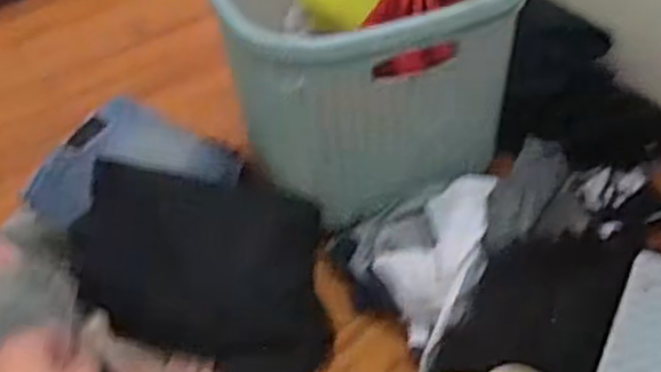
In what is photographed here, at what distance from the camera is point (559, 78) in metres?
1.180

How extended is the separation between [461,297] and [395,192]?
206mm

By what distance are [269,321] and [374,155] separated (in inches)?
9.68

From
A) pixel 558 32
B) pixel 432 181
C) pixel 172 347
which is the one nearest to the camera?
pixel 172 347

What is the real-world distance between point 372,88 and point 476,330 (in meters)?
0.306

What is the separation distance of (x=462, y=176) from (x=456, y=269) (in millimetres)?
162

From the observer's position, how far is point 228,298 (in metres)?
0.964

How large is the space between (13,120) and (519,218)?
0.911m

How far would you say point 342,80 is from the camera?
90.7 centimetres

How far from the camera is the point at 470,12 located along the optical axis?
905 mm

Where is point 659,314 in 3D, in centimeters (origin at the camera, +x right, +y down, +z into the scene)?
(26.4, 10.2, 61.0)

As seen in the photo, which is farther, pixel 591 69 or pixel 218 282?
pixel 591 69

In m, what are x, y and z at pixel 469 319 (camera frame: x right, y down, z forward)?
(0.161, 0.151, 0.889)

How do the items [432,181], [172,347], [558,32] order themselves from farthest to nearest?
[558,32]
[432,181]
[172,347]

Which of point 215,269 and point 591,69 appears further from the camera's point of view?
point 591,69

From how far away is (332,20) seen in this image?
1.129 m

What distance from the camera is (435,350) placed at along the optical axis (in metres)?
0.892

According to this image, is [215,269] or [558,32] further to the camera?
[558,32]

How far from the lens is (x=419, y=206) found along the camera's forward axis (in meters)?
1.023

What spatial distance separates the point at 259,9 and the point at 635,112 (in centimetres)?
58.5

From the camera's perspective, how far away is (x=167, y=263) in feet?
3.115

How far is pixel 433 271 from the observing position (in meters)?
0.934

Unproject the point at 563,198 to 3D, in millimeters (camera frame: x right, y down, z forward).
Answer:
(306, 16, 989)
